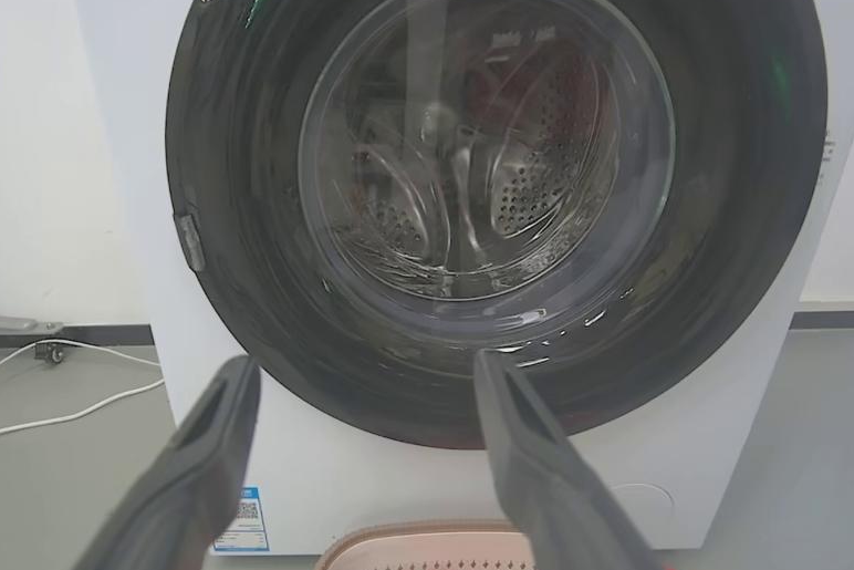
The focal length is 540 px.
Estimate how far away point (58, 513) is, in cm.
77.9
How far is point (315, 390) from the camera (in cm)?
49.9
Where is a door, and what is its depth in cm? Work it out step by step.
Position in the image: (241, 169)
Endpoints: (172, 199), (806, 199)
Size in pixels = 806 - 172 = 634 px
Real size ~ 48.7 cm
Depth = focal length * real size / size in pixels = 540 * 48.7 / 634 = 41.5 cm
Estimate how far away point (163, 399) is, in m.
1.028
